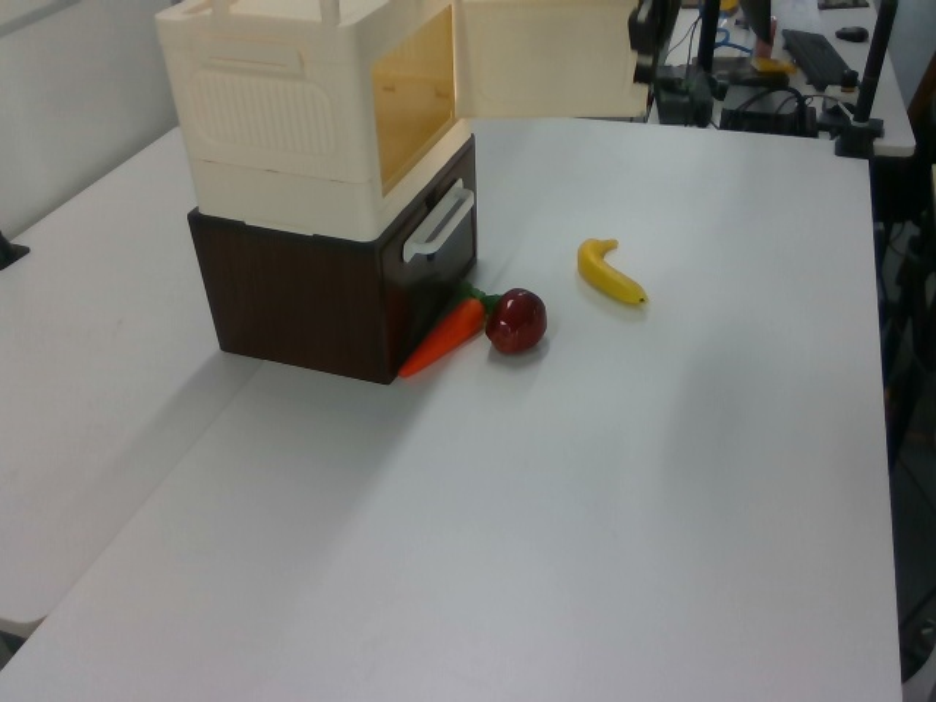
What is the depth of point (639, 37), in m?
0.984
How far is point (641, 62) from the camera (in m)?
1.034
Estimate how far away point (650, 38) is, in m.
0.979
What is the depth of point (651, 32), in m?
0.973
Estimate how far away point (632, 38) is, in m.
0.993
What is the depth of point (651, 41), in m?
0.985
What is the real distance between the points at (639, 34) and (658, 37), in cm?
3.6
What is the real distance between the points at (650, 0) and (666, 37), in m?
0.083
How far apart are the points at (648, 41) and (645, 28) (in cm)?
2.3
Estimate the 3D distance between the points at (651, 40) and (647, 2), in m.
0.040
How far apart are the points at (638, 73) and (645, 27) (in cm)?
8.6
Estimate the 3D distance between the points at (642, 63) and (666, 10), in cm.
6.7
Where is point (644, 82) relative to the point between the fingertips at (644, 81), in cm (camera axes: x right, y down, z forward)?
-0.1, 0.4, -0.7
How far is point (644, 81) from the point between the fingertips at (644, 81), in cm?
1.4
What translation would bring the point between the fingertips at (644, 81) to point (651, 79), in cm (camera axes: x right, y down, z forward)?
0.6, 0.2, -1.3
